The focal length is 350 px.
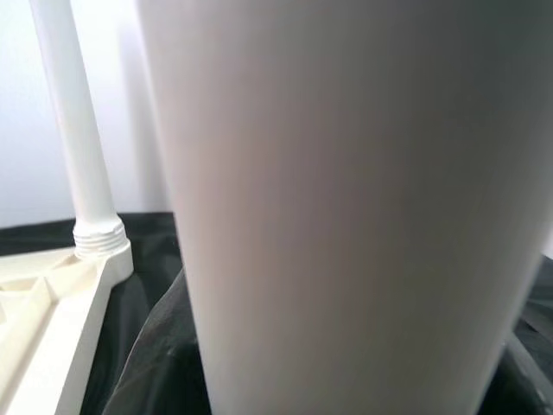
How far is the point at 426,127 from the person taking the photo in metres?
0.04

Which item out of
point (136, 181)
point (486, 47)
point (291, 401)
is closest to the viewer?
point (486, 47)

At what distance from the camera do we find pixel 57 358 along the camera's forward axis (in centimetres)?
28.5

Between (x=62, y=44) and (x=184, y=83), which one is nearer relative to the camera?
(x=184, y=83)

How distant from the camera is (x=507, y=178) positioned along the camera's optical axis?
44mm

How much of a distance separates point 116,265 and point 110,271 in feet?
0.03

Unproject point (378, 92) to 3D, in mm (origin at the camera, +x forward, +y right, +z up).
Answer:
(40, 12, 13)

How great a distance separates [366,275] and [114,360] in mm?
302

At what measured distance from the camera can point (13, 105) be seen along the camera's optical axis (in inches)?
18.70

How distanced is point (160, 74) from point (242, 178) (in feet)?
0.06

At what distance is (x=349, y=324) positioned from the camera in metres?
0.05

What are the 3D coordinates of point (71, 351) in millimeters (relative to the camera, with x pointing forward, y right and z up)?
(290, -173, -124)

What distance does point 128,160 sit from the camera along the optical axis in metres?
0.51

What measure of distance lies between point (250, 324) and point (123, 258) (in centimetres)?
37.5

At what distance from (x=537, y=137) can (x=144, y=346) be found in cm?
6.9

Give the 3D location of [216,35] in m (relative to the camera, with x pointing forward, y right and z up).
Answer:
(0.040, -0.007, 0.020)

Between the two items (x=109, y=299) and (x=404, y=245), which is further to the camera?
(x=109, y=299)

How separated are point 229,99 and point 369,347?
0.04 metres

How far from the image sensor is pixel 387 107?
4.0 centimetres

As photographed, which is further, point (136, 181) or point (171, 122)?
point (136, 181)

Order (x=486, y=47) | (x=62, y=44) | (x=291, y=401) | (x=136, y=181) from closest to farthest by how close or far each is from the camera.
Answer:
(x=486, y=47) → (x=291, y=401) → (x=62, y=44) → (x=136, y=181)

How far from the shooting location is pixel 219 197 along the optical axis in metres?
0.05

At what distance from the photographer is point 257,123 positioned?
43 mm
